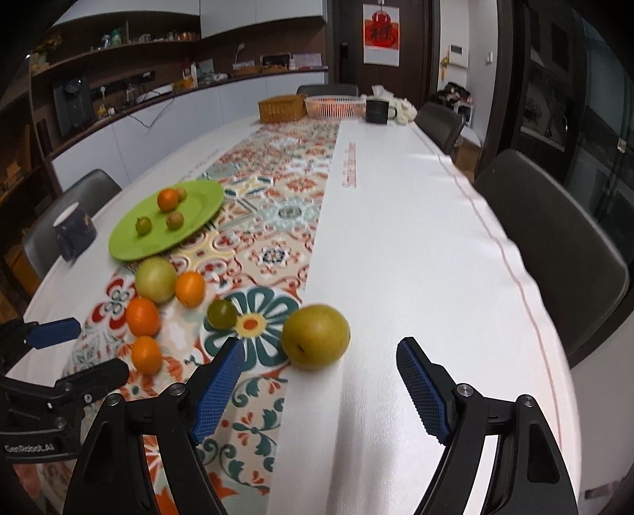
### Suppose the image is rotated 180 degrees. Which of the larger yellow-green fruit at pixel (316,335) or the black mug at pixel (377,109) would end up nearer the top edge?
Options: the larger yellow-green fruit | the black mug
the larger yellow-green fruit

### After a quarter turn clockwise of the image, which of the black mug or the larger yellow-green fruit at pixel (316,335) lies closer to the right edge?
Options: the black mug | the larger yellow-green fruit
the black mug

